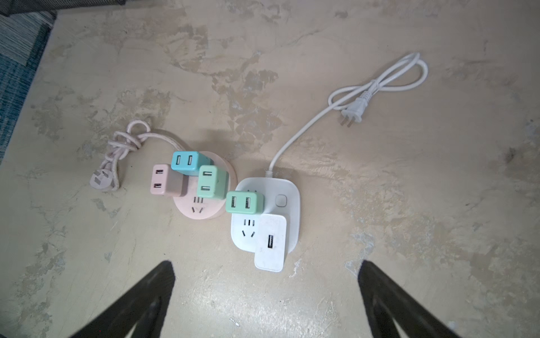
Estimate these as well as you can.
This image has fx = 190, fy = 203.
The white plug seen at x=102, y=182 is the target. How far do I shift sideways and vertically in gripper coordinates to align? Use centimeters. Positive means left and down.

[29.1, 8.9]

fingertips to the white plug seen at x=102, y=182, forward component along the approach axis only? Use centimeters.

23.3

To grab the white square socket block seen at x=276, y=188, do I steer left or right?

right

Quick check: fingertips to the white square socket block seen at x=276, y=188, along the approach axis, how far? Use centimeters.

16.7

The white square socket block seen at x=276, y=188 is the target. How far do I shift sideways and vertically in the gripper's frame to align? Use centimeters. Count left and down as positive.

[-1.7, 6.0]

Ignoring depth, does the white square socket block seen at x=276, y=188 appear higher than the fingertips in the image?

yes

